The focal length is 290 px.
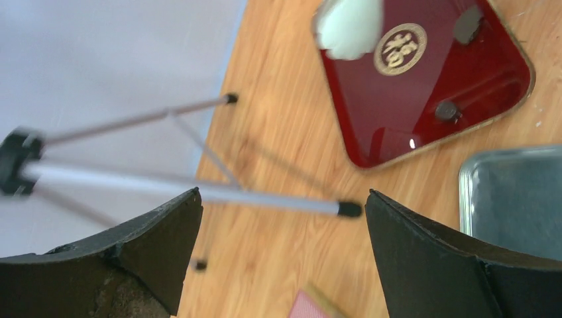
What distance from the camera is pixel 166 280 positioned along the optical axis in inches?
4.08

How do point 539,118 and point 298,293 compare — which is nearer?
point 539,118

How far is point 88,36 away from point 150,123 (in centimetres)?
15.8

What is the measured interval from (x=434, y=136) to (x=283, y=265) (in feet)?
0.784

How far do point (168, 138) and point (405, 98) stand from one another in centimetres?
43.3

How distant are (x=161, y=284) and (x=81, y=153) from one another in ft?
1.556

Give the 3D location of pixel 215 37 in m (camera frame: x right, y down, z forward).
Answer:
(-0.134, -0.237, 0.543)

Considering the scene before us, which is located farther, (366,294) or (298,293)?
(298,293)

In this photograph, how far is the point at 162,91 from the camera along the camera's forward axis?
1.688 ft

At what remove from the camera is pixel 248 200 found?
0.904 feet

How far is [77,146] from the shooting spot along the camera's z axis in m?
0.461

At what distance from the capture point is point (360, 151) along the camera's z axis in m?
0.315

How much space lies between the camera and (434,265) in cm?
8.2

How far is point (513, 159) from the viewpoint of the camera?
8.58 inches

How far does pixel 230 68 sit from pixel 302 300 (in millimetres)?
432

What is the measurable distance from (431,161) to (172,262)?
239 millimetres

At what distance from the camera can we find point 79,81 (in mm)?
436

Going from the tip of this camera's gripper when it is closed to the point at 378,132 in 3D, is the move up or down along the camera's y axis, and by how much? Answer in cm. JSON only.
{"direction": "up", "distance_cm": 4.9}

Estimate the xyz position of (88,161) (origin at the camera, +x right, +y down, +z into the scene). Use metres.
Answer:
(-0.334, 0.000, 0.479)

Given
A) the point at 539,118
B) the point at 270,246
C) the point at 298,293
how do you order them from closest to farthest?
1. the point at 539,118
2. the point at 298,293
3. the point at 270,246

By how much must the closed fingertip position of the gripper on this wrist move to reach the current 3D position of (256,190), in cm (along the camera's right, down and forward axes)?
(-4.4, 2.6, 28.9)

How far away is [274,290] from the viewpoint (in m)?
0.379

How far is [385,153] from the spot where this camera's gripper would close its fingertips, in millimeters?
180

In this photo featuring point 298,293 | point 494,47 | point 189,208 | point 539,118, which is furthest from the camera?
point 298,293

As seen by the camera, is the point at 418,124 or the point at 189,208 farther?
the point at 418,124

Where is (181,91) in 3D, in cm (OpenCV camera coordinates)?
(-19.6, -13.3, 53.6)

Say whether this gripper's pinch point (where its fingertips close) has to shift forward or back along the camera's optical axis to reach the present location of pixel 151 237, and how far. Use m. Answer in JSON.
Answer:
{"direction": "back", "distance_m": 0.058}
